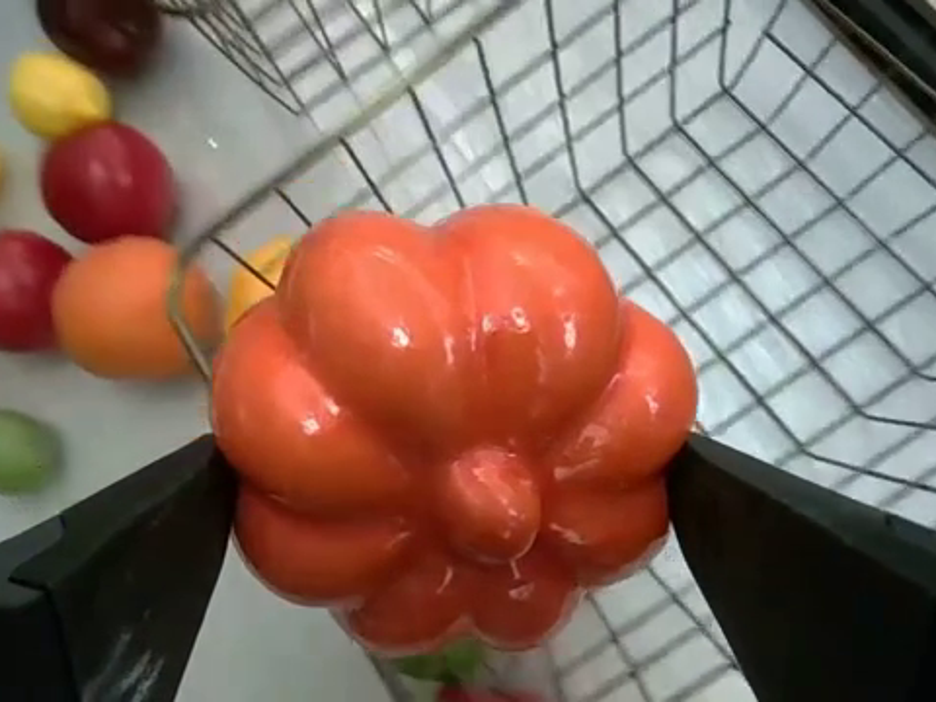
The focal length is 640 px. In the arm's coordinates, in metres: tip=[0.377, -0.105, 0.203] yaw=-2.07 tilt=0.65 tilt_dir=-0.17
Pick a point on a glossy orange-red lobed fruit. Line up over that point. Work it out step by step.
Glossy orange-red lobed fruit: at (453, 418)
Where the gripper would land: (452, 461)
Offset right in the picture ≈ 0.004 m
Offset up in the picture ≈ 0.003 m
Picture right, in the arm's axes = (cos(yaw), sin(yaw)) = (cos(-2.07), sin(-2.07)) = (-0.479, -0.878)
Picture up, in the arm's axes = (-sin(yaw), cos(yaw)) = (0.878, -0.479)
Move = offset right * picture right + offset up * picture up = 0.004 * (-0.479, -0.878) + 0.003 * (0.878, -0.479) = (0.001, -0.005) m
Target = tip + move = (0.377, -0.105) + (0.001, -0.005) = (0.378, -0.110) m
Length of the move = sqrt(0.001^2 + (-0.005)^2) = 0.005 m
Lined up before moving (within 0.02 m)? 0.005 < 0.02, so yes
